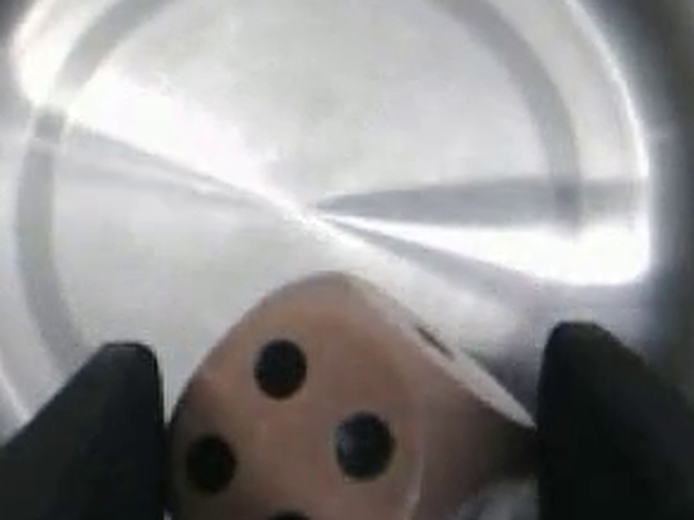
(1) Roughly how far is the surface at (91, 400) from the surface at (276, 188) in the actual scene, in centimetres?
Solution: 13.8 centimetres
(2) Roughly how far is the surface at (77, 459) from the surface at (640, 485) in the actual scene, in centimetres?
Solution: 4.4 centimetres
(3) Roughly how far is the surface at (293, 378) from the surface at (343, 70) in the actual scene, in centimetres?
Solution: 13.6 centimetres
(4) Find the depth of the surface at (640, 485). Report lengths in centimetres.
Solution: 9.6 centimetres
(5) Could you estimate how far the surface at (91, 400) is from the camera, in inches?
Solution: 4.1 inches
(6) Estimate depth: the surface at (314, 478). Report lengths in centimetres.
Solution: 8.8 centimetres
